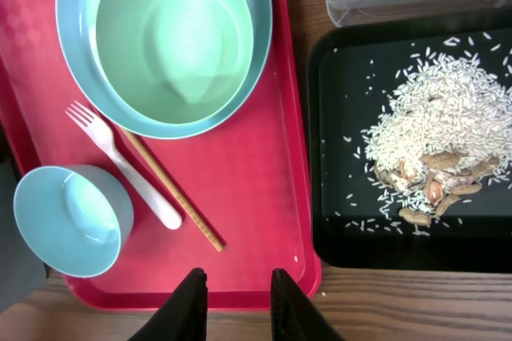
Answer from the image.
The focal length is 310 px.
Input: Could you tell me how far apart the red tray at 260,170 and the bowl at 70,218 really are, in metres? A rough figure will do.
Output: ~0.23 metres.
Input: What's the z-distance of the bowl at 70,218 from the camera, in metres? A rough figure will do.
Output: ~0.35 metres.
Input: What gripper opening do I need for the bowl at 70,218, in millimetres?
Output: ~117 millimetres.
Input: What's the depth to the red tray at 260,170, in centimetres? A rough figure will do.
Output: ~29 centimetres.
